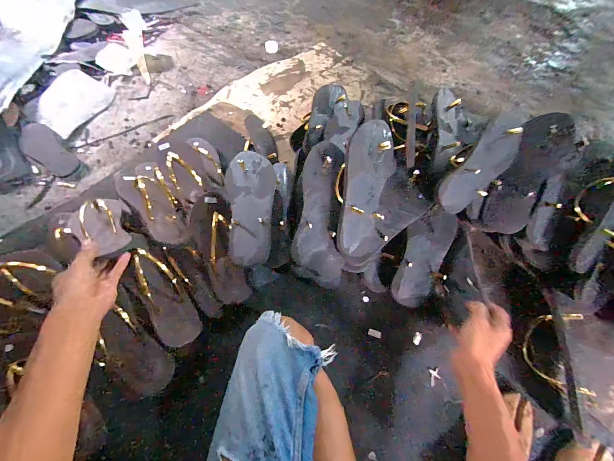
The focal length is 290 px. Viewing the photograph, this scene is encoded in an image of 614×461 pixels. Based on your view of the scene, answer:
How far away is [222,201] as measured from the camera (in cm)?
63.3

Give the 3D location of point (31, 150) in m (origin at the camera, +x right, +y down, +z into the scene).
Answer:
(-0.775, -0.225, 0.806)

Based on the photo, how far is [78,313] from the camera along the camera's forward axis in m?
0.367

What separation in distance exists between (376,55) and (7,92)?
1.191 m

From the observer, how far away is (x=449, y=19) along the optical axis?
3.967 ft

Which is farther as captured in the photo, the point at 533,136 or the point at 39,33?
the point at 39,33

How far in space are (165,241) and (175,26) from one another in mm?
966

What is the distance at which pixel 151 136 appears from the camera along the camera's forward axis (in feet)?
2.736

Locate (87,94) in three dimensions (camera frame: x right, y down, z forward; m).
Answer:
(-0.689, -0.429, 0.903)

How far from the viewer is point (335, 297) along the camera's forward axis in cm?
60.2

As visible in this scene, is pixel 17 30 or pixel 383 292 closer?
pixel 383 292

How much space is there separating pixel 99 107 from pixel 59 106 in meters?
0.114

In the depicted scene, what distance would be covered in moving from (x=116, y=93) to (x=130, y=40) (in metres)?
0.259

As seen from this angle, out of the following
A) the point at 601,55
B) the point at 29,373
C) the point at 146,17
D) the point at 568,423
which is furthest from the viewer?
the point at 146,17

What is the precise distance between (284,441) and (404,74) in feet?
3.636

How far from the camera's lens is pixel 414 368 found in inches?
21.33

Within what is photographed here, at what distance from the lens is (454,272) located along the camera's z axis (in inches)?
20.94

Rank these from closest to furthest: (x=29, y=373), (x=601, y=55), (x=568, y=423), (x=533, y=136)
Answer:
(x=29, y=373), (x=568, y=423), (x=533, y=136), (x=601, y=55)

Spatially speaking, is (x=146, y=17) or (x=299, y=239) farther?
(x=146, y=17)

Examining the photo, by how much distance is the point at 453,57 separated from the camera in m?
1.040

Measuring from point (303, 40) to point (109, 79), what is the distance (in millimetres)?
663

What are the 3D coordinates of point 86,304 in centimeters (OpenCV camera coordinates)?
(-29.1, 9.7, 37.9)

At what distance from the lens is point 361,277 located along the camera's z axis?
0.598m
